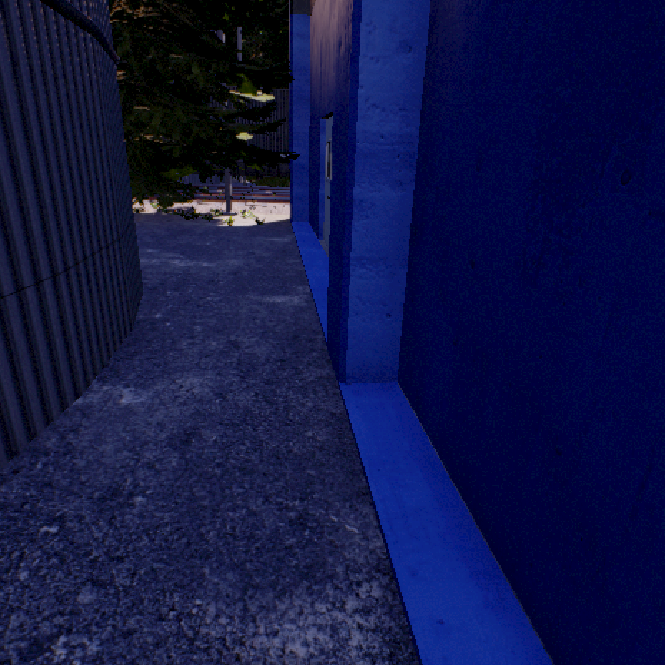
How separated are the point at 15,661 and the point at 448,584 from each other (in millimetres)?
1755

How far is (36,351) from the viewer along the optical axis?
3.11m

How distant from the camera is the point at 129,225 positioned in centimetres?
545

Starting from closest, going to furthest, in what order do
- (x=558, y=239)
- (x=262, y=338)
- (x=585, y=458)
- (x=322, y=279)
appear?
1. (x=585, y=458)
2. (x=558, y=239)
3. (x=262, y=338)
4. (x=322, y=279)

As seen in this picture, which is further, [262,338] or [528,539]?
[262,338]

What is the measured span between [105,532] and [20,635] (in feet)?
1.78

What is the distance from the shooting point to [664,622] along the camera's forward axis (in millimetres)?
1218

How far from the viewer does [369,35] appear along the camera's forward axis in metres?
2.96

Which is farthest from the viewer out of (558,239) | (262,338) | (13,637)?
(262,338)

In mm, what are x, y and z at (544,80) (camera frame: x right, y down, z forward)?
(812, -964, 1722)

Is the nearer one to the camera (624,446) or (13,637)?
(624,446)

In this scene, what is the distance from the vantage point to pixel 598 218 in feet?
4.73

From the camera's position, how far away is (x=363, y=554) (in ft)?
7.45

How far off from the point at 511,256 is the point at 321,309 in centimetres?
384

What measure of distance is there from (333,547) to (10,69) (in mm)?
3295

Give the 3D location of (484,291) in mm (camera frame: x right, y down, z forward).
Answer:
(759, -207, 2256)

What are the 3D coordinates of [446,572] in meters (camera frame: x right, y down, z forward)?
(0.54, 1.12, 2.12)

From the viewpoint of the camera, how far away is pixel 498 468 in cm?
214

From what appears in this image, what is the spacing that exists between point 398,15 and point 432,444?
111 inches

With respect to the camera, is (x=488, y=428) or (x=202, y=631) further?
(x=488, y=428)

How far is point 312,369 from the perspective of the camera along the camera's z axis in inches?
166

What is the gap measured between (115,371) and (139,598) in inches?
96.5

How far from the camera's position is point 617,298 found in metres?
1.37
